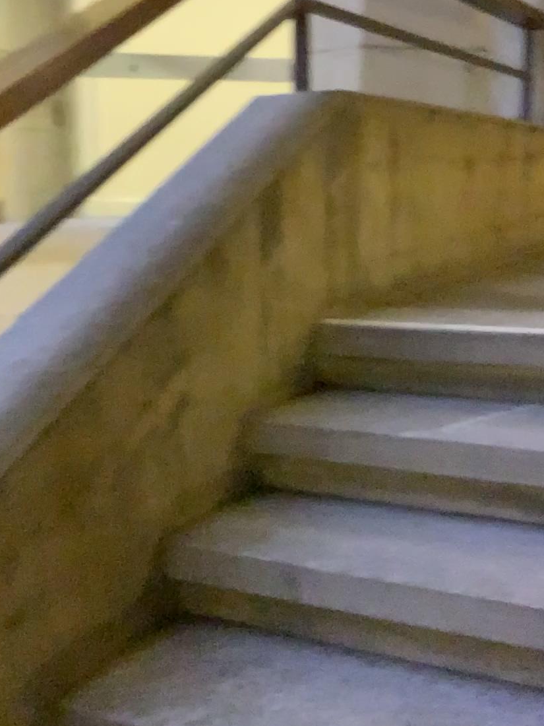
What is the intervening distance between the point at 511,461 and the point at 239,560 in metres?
0.51

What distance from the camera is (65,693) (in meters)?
1.62

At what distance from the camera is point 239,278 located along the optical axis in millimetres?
2083

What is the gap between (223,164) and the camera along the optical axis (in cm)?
227

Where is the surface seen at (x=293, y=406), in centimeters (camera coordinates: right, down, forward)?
(4, 9, 220)

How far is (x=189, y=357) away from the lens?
6.37 feet

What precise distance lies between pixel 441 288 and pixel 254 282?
1104 mm

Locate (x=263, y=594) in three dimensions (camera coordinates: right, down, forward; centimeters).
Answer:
(-1, 40, 182)

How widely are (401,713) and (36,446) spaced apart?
662mm

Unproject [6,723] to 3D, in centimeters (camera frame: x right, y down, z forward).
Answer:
(-39, 52, 153)

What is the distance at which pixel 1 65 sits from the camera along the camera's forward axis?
1668 mm

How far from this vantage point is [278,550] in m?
1.82

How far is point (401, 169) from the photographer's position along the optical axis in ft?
9.27

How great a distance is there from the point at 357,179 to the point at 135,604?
1.22 metres

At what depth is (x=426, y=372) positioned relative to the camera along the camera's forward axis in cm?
229

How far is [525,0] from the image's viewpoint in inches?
172
